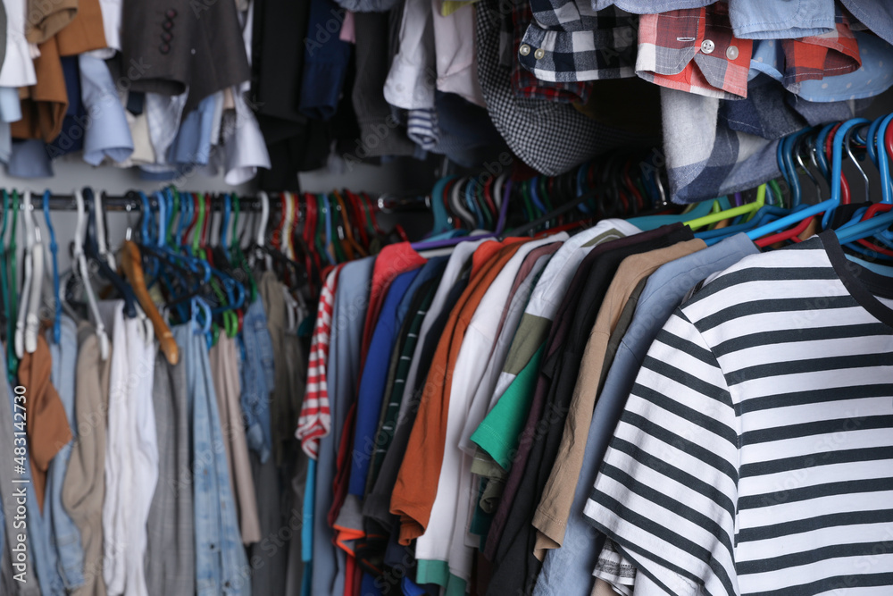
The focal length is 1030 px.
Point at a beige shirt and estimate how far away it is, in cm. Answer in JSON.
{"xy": [589, 392], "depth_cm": 99.6}
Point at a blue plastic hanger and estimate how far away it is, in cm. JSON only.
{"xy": [54, 270], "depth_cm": 143.3}
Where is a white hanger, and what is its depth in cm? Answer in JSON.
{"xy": [87, 275], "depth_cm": 146.8}
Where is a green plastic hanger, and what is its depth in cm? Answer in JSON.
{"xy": [12, 294], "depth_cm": 143.4}
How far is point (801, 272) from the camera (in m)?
0.987
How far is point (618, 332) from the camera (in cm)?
102.2
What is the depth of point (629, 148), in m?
1.372
